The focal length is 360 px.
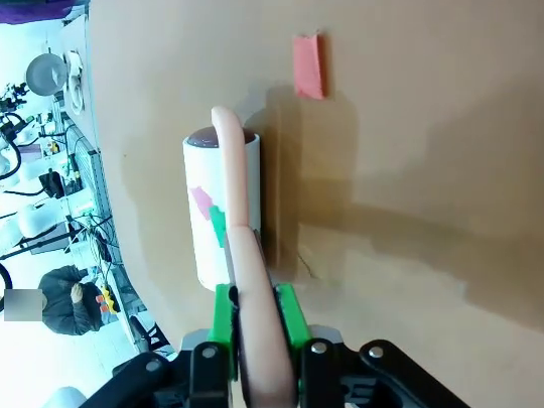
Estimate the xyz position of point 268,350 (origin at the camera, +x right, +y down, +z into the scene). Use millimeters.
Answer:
(-1, 51, 121)

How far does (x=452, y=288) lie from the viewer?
14.0cm

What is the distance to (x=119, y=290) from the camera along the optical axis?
1769 millimetres

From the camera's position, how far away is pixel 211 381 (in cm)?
10.0

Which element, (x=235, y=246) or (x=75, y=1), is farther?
(x=75, y=1)

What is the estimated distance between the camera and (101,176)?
1562 millimetres

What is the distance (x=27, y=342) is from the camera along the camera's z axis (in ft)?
8.85

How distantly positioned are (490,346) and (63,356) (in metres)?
3.68

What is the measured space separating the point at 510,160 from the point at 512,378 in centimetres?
9.1

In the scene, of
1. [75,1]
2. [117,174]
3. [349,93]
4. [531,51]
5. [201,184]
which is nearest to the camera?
[531,51]

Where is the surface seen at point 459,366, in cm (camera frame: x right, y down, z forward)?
(8.7, 7.4, 14.2)

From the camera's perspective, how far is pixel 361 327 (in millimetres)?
194

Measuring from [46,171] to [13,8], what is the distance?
2.30 meters

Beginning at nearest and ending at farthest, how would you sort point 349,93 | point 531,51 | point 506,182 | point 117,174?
point 531,51 → point 506,182 → point 349,93 → point 117,174

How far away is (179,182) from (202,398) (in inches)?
11.11

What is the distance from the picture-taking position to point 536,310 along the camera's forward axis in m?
0.11

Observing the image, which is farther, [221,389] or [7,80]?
[7,80]

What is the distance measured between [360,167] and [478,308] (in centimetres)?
8.3

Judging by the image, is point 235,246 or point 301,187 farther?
point 301,187

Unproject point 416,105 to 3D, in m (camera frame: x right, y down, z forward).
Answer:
(0.057, -0.039, 0.134)

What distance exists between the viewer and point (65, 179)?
2265mm

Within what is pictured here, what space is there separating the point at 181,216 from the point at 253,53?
0.21 metres

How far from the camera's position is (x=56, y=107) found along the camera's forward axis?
3.19 metres
